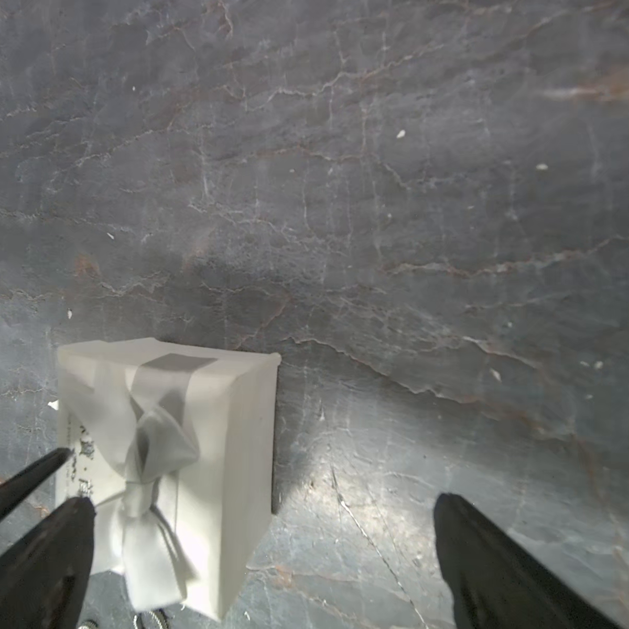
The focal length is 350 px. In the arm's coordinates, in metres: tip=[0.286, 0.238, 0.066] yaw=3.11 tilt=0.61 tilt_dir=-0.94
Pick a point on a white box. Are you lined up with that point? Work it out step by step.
White box: pixel (214, 499)
Going straight down, the gripper lands at: (323, 443)
Gap right in the picture ≈ -0.021 m
Gap up in the picture ≈ -0.003 m
Picture right, in the arm's axes = (cos(yaw), sin(yaw)) = (cos(3.11), sin(3.11)) = (-1.000, 0.032)
Picture up, in the arm's axes = (-sin(yaw), cos(yaw)) = (-0.032, -1.000)
Move = gap right · picture right + gap up · picture up = -0.021 · (-1.000, 0.032) + (-0.003) · (-0.032, -1.000) = (0.021, 0.002) m
New position = tip + move = (0.286, 0.238) + (0.021, 0.002) = (0.307, 0.240) m
Distance to move = √(0.021² + 0.002²) = 0.021 m
Lined up (within 0.02 m)? 0.021 ≥ 0.02, so no
